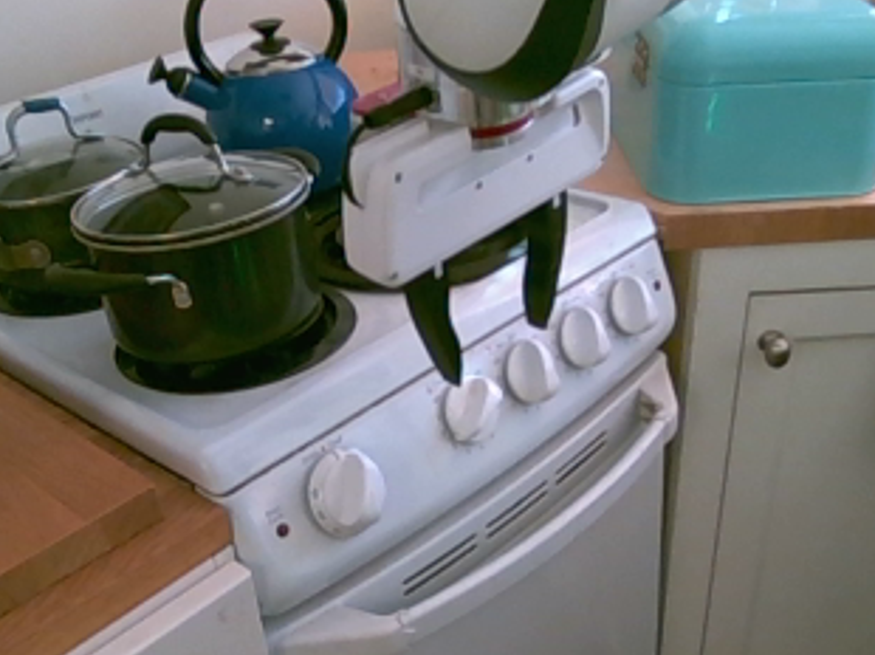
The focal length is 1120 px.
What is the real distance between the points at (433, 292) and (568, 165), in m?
0.122
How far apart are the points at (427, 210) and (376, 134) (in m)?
0.053
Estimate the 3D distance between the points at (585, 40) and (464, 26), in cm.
5.1
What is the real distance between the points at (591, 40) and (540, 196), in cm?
21.8
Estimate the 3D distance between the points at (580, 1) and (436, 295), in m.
0.248
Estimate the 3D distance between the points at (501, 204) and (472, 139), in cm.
5.2
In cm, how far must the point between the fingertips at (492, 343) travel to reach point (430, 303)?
8.4
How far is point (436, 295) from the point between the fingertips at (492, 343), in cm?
8.8
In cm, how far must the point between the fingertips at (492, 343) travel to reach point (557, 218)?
9.1
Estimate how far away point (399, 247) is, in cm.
62.1
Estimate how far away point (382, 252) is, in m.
0.615
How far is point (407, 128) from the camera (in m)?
0.609
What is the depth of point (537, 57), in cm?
46.3
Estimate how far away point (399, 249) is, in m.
0.622
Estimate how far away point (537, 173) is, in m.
0.678
